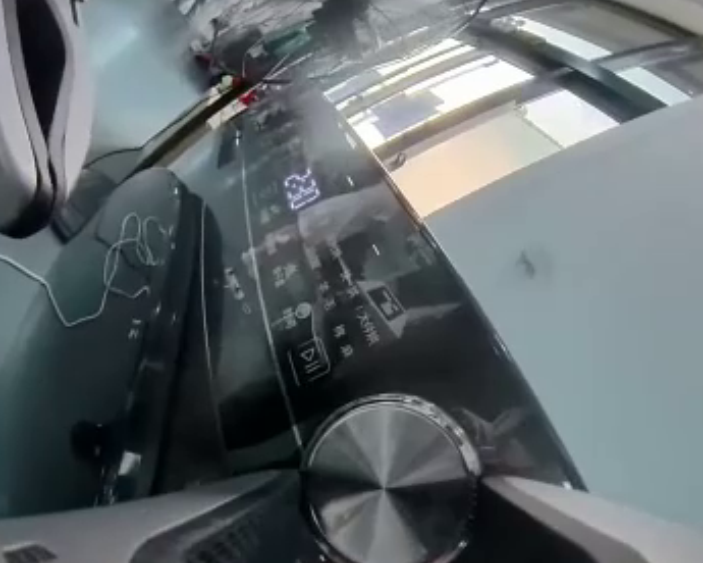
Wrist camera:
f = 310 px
Compare the depth of the spot at pixel (677, 400) and the spot at pixel (406, 508); which is closer to the camera?
The spot at pixel (406, 508).
Is the round silver dial seen at (392, 484) nearer the camera than the spot at pixel (624, 139), or is it the reverse?
The round silver dial seen at (392, 484).
Estimate, in the real 3D scene, the distance from the round silver dial seen at (392, 484) to the spot at pixel (677, 400).
100.5 centimeters.
